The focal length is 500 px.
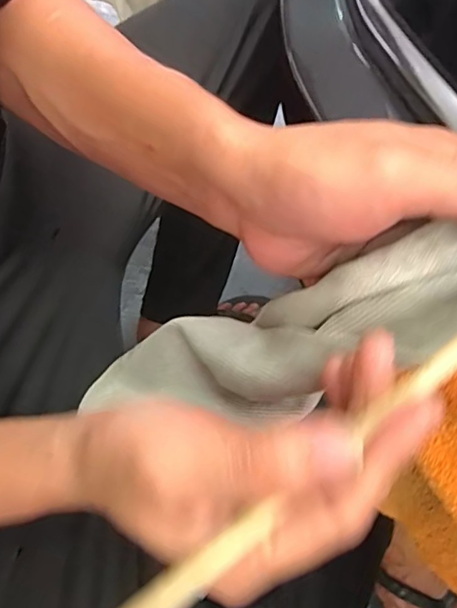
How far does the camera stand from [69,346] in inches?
16.10

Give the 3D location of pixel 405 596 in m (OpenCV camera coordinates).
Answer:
(0.212, 0.352, 0.545)

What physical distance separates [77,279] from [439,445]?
0.32 metres

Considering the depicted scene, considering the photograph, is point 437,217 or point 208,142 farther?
point 208,142

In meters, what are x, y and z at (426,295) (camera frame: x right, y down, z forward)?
(0.080, -0.002, 0.194)

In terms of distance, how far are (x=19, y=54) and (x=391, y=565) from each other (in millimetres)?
614

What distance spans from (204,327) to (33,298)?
184mm

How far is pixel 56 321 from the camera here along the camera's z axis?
16.60 inches

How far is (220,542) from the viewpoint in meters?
0.17

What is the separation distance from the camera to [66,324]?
420 mm

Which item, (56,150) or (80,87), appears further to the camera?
(56,150)

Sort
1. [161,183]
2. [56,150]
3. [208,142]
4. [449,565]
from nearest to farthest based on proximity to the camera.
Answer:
1. [208,142]
2. [161,183]
3. [449,565]
4. [56,150]

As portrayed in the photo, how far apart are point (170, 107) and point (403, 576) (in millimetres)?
569

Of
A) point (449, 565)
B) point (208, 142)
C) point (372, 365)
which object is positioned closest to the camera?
point (372, 365)

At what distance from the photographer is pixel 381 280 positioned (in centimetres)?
19.8

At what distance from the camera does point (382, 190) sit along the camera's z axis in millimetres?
187

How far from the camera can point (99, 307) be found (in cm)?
42.7

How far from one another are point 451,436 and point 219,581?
0.16 meters

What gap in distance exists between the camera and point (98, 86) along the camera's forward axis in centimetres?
28.6

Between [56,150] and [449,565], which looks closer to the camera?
[449,565]

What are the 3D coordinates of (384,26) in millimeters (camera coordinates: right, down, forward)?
(130, -222, 423)

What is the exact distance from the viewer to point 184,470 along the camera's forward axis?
0.560 feet

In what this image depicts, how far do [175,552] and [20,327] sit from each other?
0.29 m
